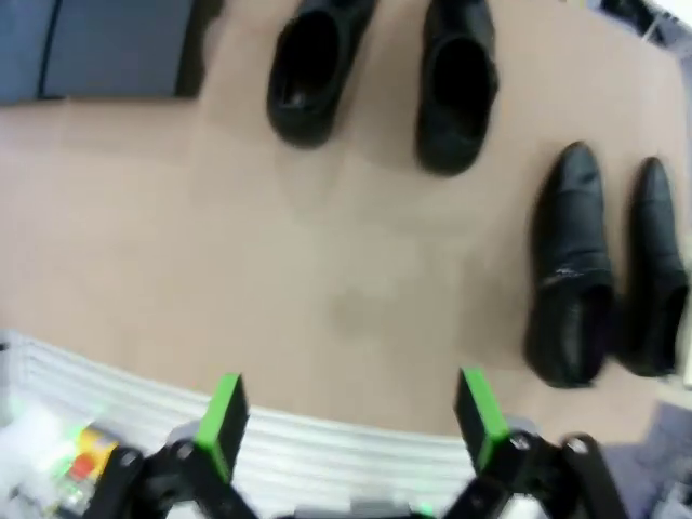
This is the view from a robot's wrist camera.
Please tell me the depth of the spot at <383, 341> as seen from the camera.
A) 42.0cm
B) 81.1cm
A) 42.0cm
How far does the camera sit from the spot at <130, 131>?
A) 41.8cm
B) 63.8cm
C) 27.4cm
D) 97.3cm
A) 41.8cm
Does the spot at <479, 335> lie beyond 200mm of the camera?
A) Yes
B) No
A) Yes
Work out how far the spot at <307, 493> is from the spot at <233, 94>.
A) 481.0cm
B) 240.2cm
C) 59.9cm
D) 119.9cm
C) 59.9cm
